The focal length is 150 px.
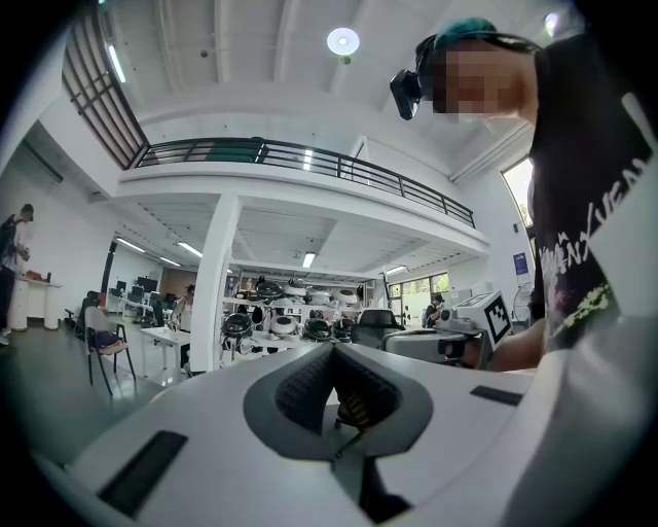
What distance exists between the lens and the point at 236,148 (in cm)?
195.3

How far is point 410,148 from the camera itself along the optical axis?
10.863 feet

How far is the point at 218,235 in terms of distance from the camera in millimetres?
1469

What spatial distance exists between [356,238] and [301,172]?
5.793ft

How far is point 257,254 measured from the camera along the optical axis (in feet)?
14.126

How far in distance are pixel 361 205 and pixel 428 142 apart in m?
3.819

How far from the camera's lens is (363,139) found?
10.294 feet

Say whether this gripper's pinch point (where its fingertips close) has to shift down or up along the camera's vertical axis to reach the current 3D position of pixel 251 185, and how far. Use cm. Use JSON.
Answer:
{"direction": "up", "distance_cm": 104.6}

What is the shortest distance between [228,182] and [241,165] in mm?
274

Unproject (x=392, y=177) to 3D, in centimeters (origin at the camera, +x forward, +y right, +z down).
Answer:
(271.4, 119.8, -173.7)

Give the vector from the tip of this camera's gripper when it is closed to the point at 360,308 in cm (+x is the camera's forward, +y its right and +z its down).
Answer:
(168.6, 33.7, 45.3)

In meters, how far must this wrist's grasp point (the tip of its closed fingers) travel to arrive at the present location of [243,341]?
1.758

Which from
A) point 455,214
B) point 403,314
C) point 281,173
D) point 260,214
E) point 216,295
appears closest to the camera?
point 216,295

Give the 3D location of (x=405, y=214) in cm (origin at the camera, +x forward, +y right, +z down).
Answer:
(227.2, 117.8, -81.2)

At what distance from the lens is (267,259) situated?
4686 mm

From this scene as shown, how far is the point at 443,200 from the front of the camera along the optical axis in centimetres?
306.7

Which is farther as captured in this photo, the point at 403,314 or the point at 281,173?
the point at 403,314

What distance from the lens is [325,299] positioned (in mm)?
1856

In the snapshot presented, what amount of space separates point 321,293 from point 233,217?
1408 millimetres

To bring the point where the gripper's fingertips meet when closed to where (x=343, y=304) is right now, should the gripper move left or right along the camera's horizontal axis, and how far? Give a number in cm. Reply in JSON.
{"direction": "right", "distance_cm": 14.2}

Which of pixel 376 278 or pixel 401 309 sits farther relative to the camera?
pixel 401 309

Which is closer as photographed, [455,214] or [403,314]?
[455,214]

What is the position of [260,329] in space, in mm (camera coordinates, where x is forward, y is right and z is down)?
(1887, -942, 857)

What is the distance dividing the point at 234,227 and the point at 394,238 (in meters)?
2.901

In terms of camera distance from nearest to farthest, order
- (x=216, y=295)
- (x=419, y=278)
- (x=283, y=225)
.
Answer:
(x=216, y=295) < (x=283, y=225) < (x=419, y=278)

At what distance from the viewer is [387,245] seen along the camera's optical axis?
3.502m

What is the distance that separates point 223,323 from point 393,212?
266.8 centimetres
